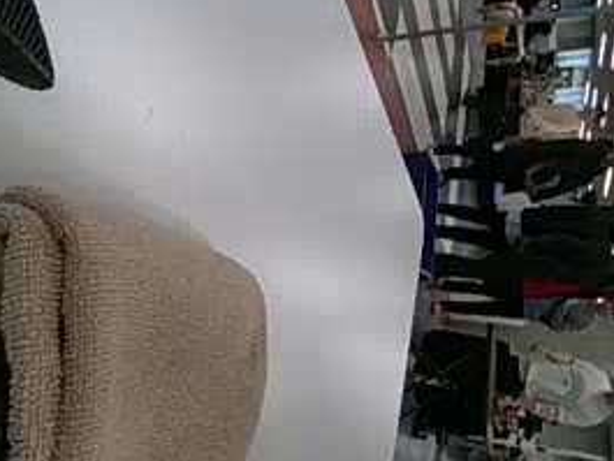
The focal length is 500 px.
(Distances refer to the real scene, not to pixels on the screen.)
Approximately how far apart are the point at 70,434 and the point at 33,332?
0.03 meters

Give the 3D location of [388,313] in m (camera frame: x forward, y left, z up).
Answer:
(0.705, -0.109, -0.114)

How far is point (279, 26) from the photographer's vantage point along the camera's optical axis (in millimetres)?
383

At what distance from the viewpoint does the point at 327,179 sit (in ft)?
1.59

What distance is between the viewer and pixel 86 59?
0.22 m

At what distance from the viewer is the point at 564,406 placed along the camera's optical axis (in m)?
4.00

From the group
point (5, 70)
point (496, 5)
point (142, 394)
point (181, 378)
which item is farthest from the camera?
point (496, 5)

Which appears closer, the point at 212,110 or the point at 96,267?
the point at 96,267

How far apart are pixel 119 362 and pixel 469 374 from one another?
402.6cm

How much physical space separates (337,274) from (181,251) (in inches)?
12.23

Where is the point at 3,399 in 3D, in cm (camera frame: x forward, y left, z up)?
(14.1, 9.0, -5.0)

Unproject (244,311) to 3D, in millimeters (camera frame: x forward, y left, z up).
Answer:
(284, 36, -46)

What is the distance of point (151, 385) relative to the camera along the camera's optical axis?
19.0 centimetres

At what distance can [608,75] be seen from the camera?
680.9 cm

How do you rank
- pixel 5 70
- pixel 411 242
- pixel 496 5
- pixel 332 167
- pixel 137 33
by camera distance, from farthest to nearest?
pixel 496 5, pixel 411 242, pixel 332 167, pixel 137 33, pixel 5 70

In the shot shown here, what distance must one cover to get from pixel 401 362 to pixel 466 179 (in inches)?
197.93

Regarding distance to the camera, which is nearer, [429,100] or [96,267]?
[96,267]

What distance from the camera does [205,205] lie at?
0.30m

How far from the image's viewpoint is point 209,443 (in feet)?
0.83

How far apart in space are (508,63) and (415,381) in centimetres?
491.7

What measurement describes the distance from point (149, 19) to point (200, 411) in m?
0.20

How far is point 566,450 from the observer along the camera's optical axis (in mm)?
5989

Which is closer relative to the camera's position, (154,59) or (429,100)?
(154,59)
